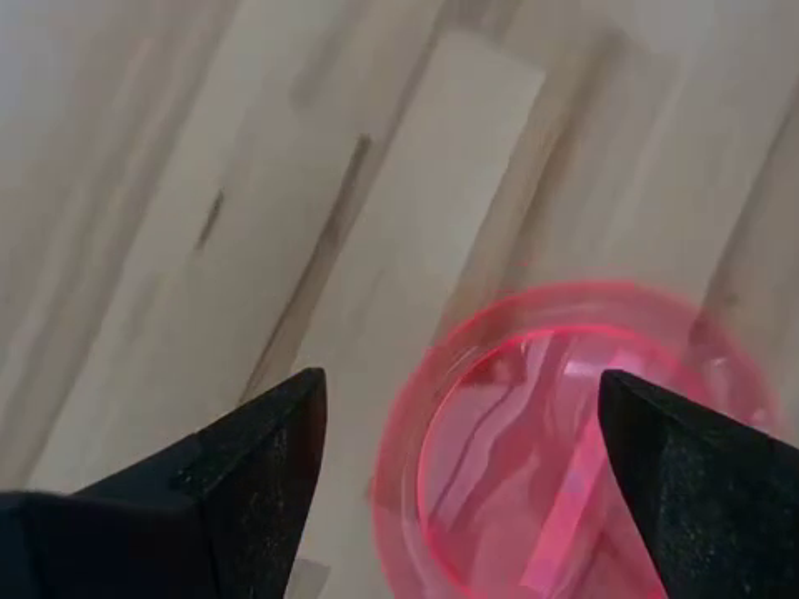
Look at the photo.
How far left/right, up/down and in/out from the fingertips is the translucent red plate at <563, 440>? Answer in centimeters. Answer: Right 4.3cm; down 6.3cm; forward 7.9cm
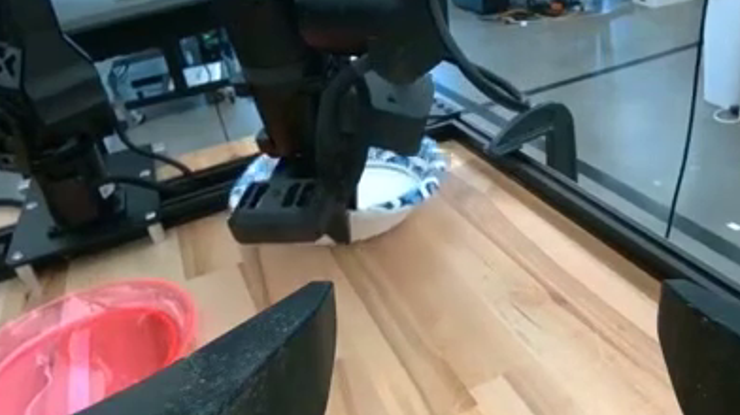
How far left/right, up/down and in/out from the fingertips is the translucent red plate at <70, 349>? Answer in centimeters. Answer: Left 27.2cm; down 19.2cm; forward 26.3cm
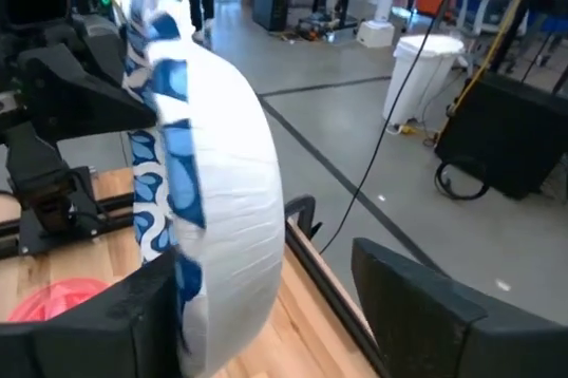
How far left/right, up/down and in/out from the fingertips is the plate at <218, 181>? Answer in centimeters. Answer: Left 1.7cm; up 3.2cm; back 2.5cm
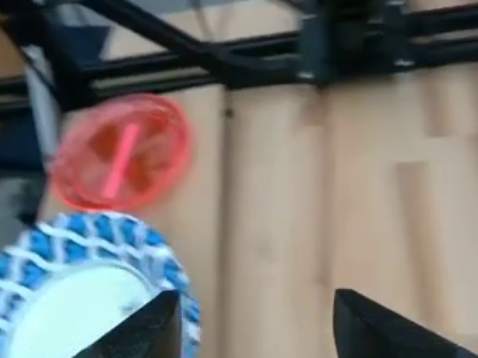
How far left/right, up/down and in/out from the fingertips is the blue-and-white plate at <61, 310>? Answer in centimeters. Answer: Left 14.3cm; down 14.3cm; forward 23.8cm
